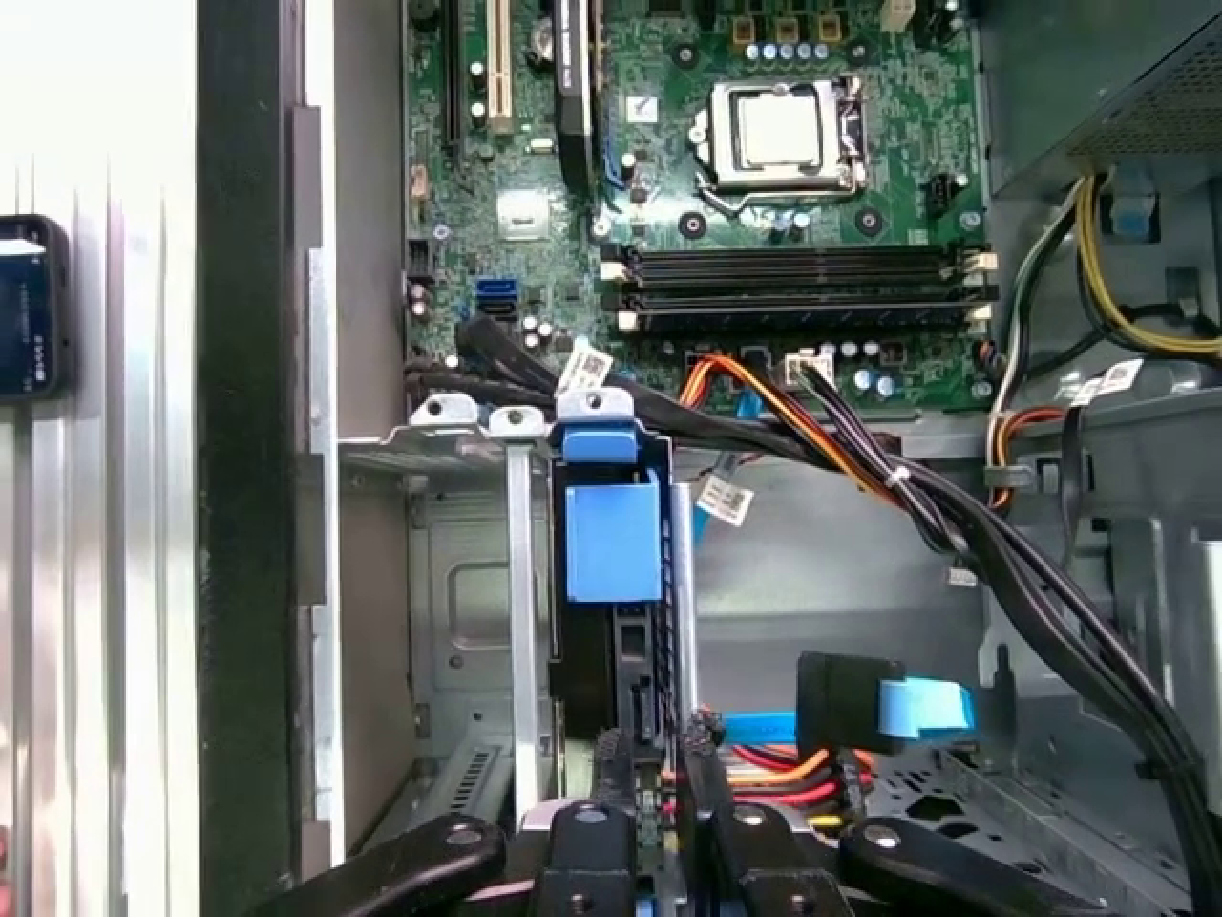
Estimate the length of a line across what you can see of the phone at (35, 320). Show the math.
Physical size ≈ 7.9 cm
Edge pixels: (35, 216), (35, 400)
Size in pixels = 400 - 216 = 184 px
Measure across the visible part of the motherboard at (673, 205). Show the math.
Physical size ≈ 24.5 cm
Edge pixels: (407, 205), (982, 205)
Size in pixels = 982 - 407 = 575 px
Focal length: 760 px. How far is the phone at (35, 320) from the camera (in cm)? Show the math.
Depth = focal length · physical size / size in pixels = 760 · 7.9 / 184 = 32.6 cm
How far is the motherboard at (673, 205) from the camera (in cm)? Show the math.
Depth = focal length · physical size / size in pixels = 760 · 24.5 / 575 = 32.4 cm
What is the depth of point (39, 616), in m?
0.32
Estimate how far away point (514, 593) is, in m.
0.17
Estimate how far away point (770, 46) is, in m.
0.32
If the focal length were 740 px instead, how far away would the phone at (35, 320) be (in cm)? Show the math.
Depth = focal length · physical size / size in pixels = 740 · 7.9 / 184 = 31.8 cm
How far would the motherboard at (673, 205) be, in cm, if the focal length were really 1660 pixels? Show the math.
Depth = focal length · physical size / size in pixels = 1660 · 24.5 / 575 = 70.7 cm
